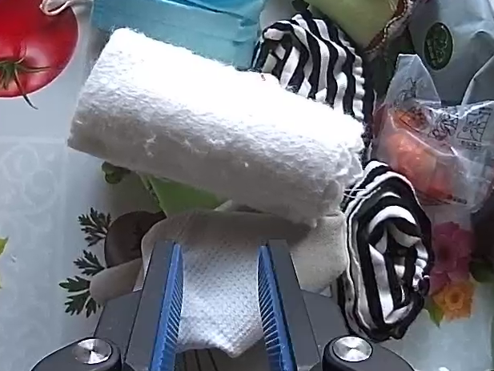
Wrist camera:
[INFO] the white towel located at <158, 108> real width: 44 mm
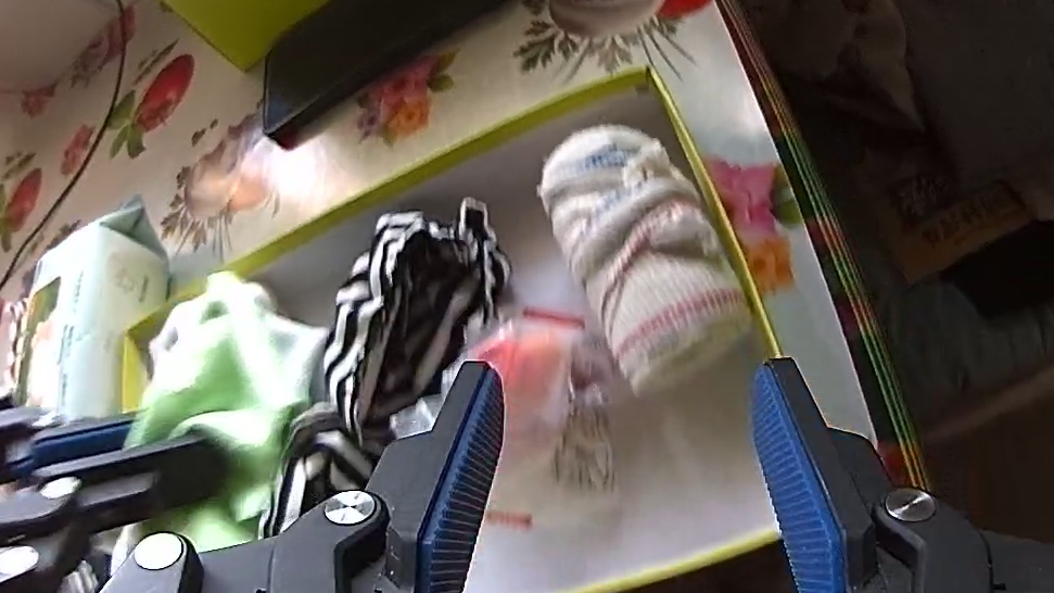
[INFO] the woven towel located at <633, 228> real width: 41 mm
